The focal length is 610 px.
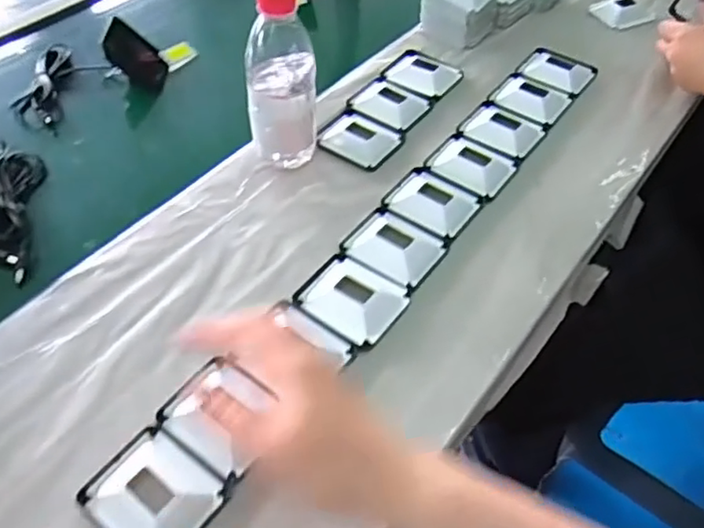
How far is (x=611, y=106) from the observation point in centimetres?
67.9

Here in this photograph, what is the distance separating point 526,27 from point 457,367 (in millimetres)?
529

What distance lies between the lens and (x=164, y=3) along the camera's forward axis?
2.798ft

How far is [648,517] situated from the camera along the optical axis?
103.5 centimetres

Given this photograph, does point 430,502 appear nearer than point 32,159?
Yes

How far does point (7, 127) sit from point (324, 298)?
45.3 cm

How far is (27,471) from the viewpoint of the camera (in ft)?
1.350

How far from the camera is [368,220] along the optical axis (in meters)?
0.559

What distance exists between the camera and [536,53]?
0.745 metres

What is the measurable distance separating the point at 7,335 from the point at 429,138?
43.1 centimetres

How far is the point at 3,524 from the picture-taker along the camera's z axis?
0.390m

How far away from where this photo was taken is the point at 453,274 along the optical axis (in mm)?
526

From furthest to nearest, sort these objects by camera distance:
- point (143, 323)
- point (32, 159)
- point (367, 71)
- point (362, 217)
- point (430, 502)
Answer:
1. point (367, 71)
2. point (32, 159)
3. point (362, 217)
4. point (143, 323)
5. point (430, 502)

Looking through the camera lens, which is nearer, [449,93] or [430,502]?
[430,502]

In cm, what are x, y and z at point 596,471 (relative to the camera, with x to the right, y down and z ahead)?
(41.2, 34.8, 102.2)

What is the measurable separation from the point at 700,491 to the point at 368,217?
2.319 feet

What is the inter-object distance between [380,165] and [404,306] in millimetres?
180

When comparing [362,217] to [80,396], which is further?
[362,217]

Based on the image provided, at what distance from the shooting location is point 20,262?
52.9cm

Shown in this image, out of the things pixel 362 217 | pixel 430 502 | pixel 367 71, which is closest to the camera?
pixel 430 502

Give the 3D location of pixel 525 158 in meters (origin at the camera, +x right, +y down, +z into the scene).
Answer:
(0.177, -0.108, 0.620)

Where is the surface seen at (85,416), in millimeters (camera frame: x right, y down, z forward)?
(-192, 110, 438)

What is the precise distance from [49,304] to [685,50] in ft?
2.245
